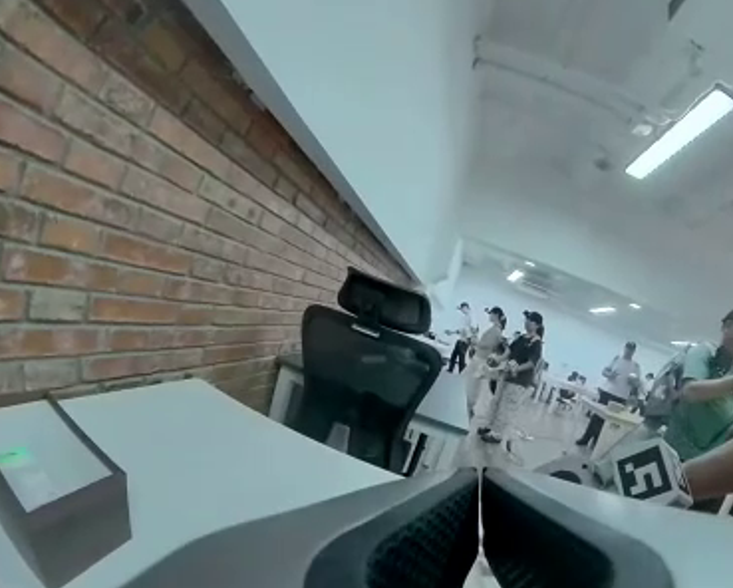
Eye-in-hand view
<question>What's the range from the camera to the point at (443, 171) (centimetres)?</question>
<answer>222.7</answer>
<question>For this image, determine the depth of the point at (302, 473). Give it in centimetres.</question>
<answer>54.1</answer>
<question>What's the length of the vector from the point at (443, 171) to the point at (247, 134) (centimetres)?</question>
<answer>180.1</answer>
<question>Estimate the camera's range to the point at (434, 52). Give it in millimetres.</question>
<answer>1160</answer>
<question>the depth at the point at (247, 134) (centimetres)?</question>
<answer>75.7</answer>
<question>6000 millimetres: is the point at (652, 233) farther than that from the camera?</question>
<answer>No.</answer>
